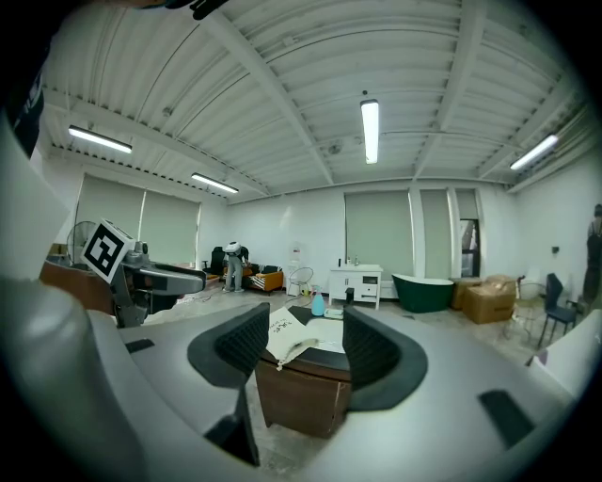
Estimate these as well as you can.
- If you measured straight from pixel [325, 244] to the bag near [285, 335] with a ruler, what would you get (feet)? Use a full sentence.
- The direct distance between pixel [325, 244] and the bag near [285, 335] works out to 9.5 ft.
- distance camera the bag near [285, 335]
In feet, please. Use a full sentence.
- The depth of the bag near [285, 335] is 1.7 ft.
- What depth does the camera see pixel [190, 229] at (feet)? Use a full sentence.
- Measured from the camera, pixel [190, 229] is 12.1 ft away.
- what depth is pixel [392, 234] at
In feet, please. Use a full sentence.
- The distance from the camera to pixel [392, 234] is 9.3 ft.
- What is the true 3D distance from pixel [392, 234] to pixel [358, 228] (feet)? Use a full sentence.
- The direct distance between pixel [392, 234] and pixel [358, 228] works out to 2.5 ft.
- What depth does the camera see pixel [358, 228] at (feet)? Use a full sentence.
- The distance between the lens and pixel [358, 228] is 10.3 ft.
